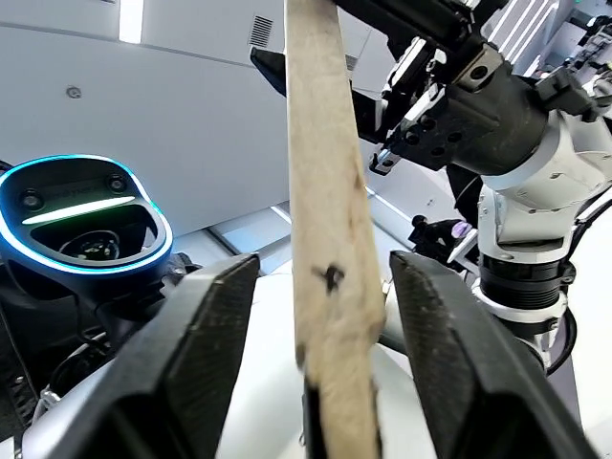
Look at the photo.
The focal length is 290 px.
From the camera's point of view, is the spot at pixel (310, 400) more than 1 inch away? Yes.
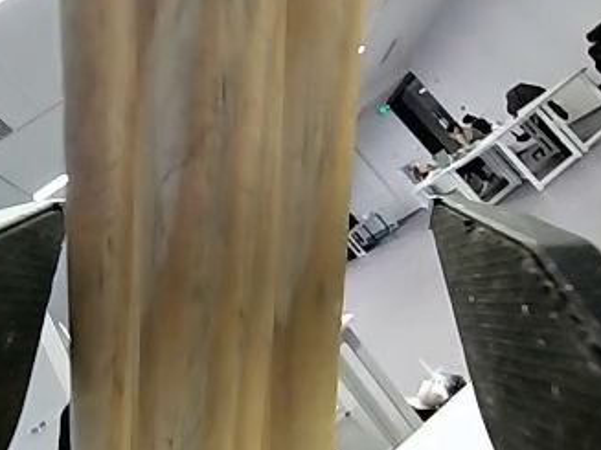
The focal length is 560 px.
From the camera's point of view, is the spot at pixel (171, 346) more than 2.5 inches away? Yes.
